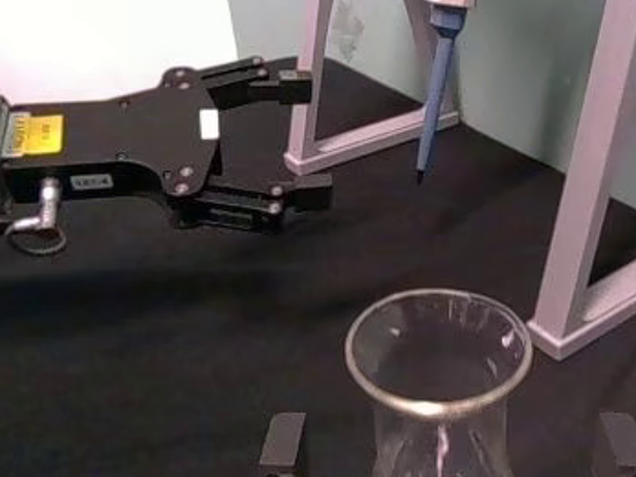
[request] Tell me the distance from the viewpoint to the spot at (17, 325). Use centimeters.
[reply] Approx. 45.4 centimeters.
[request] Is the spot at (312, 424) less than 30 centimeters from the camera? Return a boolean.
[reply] False
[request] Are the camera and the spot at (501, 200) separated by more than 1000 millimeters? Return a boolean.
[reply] False
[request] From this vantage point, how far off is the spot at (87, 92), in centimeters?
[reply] Approx. 105.8 centimeters.
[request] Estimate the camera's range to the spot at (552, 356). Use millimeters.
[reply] Approx. 372 millimeters.
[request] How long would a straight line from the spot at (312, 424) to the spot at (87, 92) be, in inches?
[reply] Approx. 32.5 inches.
